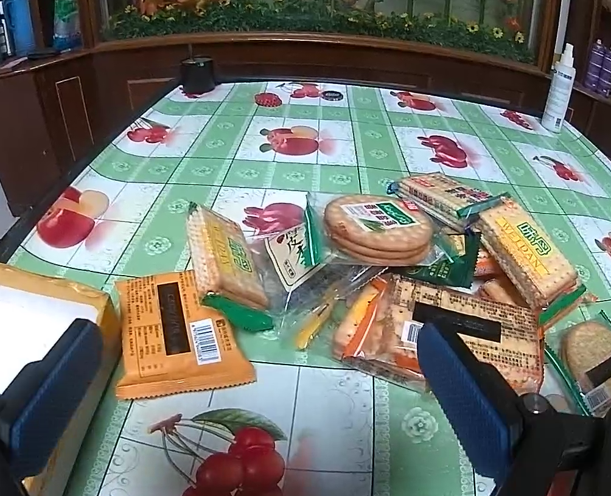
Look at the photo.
Operator: Is pixel (455,16) farther from the camera than pixel (251,268), or is it the other way around?
Robot: Pixel (455,16).
Operator: Please report the distance between the lens and pixel (185,266).
Robot: 28.1 cm.
Operator: the depth at pixel (50,105)?
Robot: 109.2 cm.
Operator: pixel (198,243) vs pixel (527,93), which is further away
Robot: Pixel (527,93).
Operator: Give the depth of pixel (295,377) relative to the camera.
Robot: 21.8 cm.
Operator: What's the distance between pixel (50,105) and pixel (251,268)?
Robot: 134.7 cm.
Operator: For the log: distance between pixel (185,266) and pixel (295,377)?
Robot: 12.5 cm.
